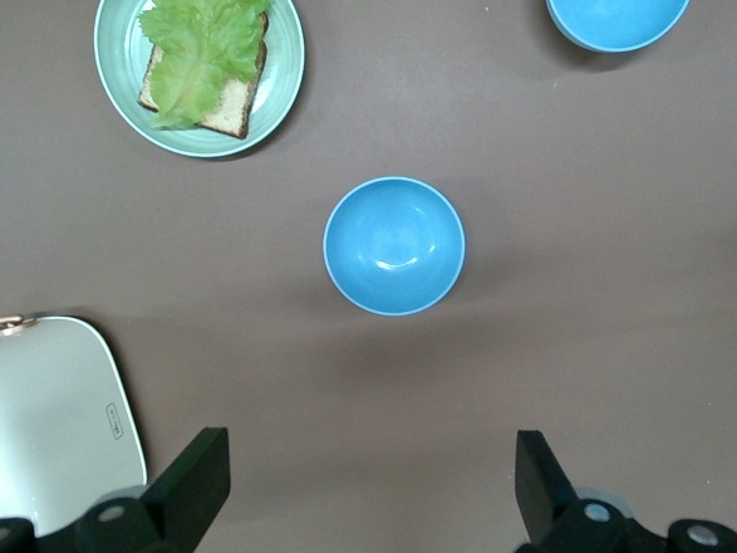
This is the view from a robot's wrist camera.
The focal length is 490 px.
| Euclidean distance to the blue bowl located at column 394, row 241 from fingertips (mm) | 342 |
